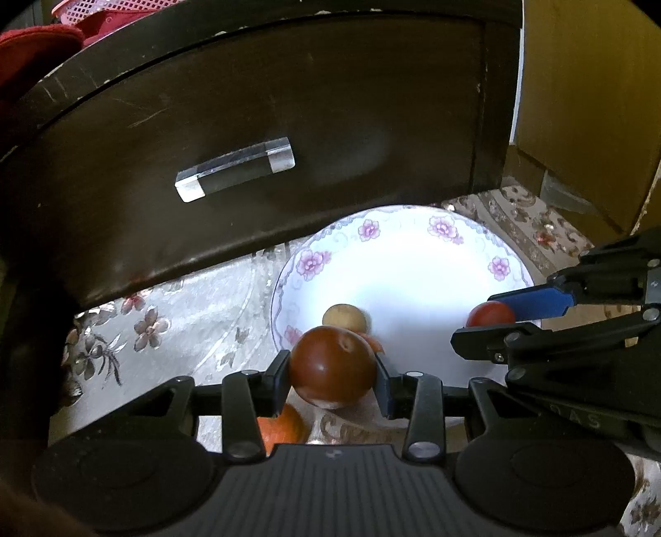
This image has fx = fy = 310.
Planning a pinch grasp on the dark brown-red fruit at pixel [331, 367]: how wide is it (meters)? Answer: 0.037 m.
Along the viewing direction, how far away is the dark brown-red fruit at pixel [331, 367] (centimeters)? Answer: 11.9 cm.
